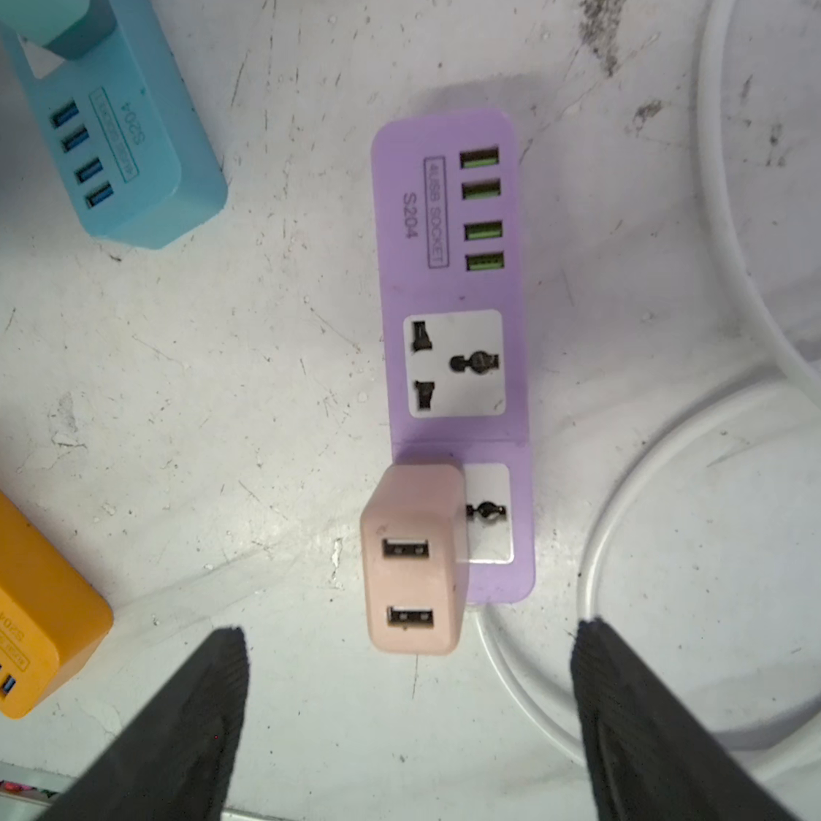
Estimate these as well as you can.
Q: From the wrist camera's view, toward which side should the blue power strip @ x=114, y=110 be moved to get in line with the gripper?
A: Right.
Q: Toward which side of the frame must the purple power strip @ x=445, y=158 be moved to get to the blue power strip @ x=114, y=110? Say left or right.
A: Left.
